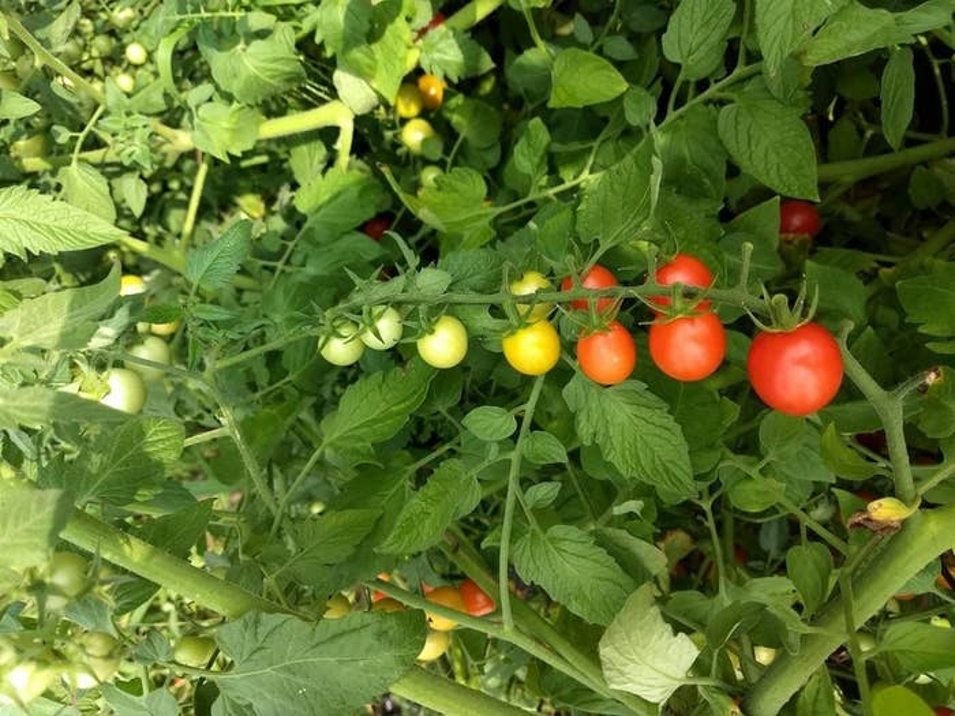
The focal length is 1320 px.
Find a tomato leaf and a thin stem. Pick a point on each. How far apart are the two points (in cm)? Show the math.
Tomato leaf: pixel (633, 434), depth ≈ 40.0 cm
Thin stem: pixel (509, 506), depth ≈ 40.4 cm
Gap in the image plane ≈ 4.4 cm
Depth gap = 40.4 − 40.0 = 0.4 cm
Total distance = √(gap in the image plane² + depth gap²) = √(4.4² + 0.4²) = 4.4 cm
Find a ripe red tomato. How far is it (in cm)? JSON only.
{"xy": [796, 368], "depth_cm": 36.0}
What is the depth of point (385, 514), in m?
0.432
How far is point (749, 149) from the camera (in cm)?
42.6
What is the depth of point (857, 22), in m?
0.383
